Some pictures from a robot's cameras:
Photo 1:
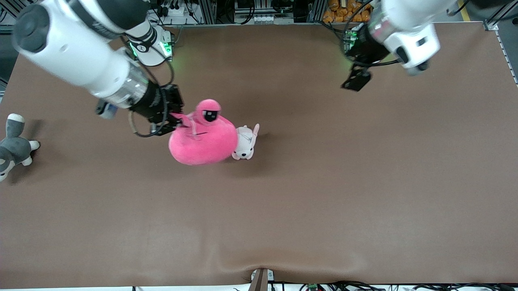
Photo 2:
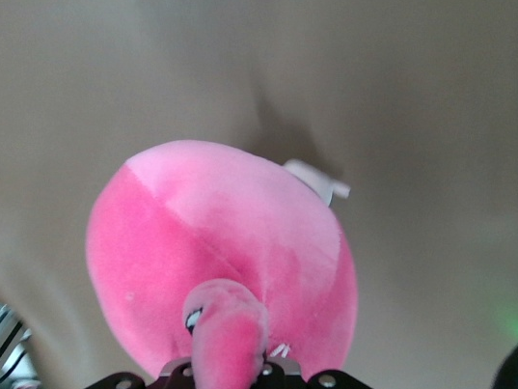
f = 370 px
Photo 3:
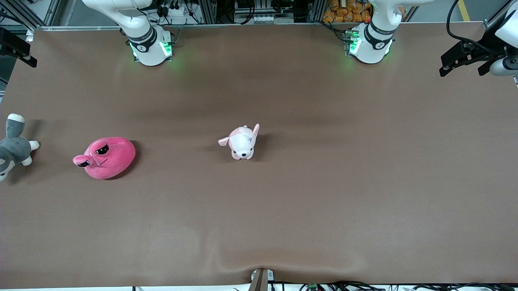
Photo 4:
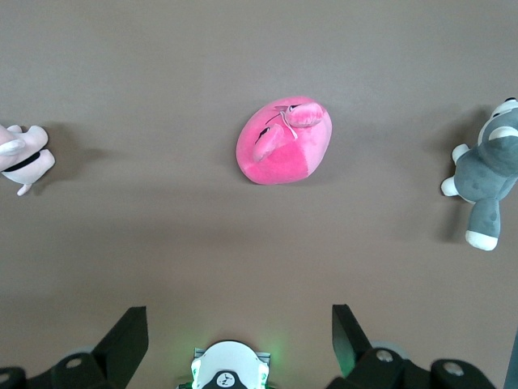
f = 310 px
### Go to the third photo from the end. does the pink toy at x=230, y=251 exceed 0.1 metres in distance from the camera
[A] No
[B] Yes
B

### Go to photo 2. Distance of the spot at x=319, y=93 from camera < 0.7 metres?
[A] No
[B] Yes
B

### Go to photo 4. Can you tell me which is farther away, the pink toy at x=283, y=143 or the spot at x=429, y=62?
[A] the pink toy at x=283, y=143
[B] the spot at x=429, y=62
B

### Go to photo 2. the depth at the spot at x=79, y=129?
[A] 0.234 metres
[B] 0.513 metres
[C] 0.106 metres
B

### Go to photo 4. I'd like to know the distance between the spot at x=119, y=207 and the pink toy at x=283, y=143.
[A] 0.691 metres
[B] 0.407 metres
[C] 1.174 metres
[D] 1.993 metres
B

